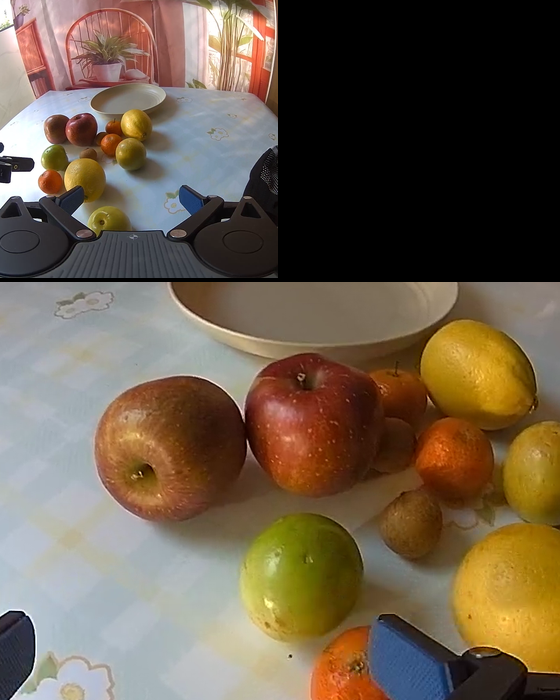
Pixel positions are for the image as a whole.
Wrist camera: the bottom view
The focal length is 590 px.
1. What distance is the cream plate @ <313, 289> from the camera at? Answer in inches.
Estimated at 15.5 in.
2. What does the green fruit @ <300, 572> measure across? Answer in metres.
My estimate is 0.044 m.
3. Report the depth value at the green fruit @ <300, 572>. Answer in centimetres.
Around 19.6 cm.
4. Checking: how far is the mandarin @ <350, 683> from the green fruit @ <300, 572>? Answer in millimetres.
They're about 42 mm apart.
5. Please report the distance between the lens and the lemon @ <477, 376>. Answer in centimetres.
It's 25.7 cm away.
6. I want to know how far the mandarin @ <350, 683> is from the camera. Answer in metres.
Maybe 0.177 m.
